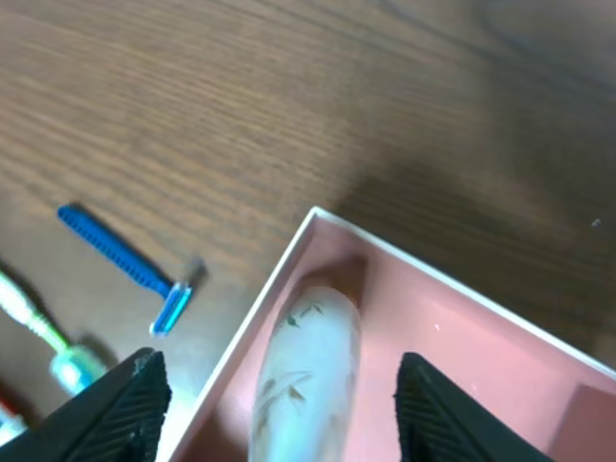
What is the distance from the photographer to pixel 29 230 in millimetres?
306

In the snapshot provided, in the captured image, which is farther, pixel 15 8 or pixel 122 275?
pixel 15 8

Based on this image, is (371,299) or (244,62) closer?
(371,299)

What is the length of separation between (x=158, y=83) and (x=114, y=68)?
0.121ft

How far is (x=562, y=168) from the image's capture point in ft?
1.019

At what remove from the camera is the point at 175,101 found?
318 millimetres

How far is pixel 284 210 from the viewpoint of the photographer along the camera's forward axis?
0.307m

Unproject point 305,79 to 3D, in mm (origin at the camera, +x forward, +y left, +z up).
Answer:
(320, 2, 108)

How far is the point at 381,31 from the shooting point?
324mm

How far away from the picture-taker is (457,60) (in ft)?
1.053

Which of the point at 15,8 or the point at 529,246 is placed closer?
the point at 529,246

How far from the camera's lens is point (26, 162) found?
1.025 feet

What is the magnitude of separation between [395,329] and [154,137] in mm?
212

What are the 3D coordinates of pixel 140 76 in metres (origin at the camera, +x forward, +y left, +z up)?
(0.321, 0.124, 0.114)

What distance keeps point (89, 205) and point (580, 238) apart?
333 mm

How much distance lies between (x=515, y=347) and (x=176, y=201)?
0.792 ft

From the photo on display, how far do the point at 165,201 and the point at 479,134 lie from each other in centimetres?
22.1

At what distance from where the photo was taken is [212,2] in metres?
0.328

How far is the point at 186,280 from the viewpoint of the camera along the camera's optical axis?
0.301 meters

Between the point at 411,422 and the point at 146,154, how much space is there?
0.930ft

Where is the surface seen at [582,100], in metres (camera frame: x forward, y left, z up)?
(0.317, -0.186, 0.089)
